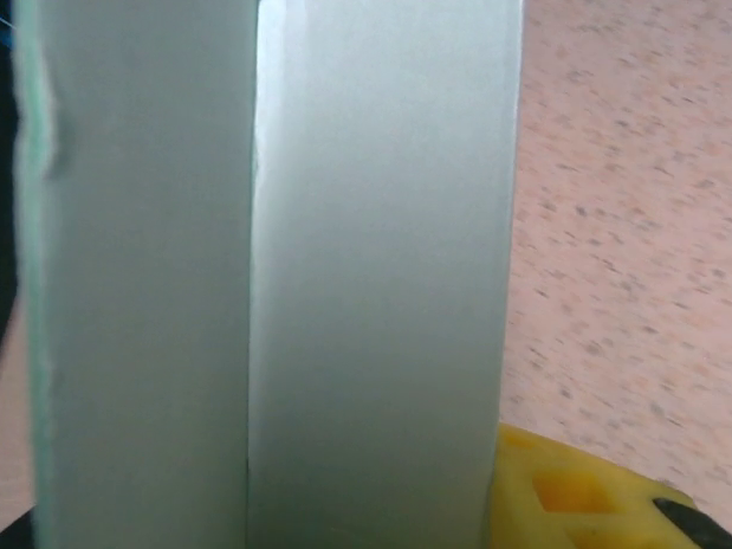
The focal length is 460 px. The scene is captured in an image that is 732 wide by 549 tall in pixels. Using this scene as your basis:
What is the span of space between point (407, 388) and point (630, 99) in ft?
0.763

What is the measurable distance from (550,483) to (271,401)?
4.4 cm

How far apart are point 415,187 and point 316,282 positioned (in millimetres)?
18

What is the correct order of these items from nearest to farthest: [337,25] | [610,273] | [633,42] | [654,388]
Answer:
[337,25] < [654,388] < [610,273] < [633,42]

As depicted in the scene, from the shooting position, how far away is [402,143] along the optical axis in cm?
6.0

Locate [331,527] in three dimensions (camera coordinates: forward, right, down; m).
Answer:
(0.063, -0.005, 0.035)

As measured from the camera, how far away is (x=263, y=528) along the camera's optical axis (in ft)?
0.201

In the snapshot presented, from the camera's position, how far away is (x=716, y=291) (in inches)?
7.50

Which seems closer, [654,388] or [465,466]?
[465,466]

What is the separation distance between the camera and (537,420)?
213 mm

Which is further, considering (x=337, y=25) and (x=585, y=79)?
(x=585, y=79)

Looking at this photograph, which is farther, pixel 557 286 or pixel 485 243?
pixel 557 286

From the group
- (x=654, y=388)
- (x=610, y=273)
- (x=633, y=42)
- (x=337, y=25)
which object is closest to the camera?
(x=337, y=25)

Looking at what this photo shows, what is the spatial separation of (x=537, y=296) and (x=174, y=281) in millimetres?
204

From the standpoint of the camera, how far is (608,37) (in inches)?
9.57

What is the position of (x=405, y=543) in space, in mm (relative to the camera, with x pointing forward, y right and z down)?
(64, 5, 37)

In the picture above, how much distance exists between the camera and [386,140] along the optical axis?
0.198ft

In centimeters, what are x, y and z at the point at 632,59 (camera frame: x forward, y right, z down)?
(23.3, 13.5, -10.9)

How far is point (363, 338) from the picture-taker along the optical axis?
62mm

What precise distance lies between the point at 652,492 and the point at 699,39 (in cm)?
24.2

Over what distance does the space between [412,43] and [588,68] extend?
0.757 feet

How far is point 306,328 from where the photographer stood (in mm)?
61

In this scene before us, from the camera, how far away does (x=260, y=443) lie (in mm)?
61
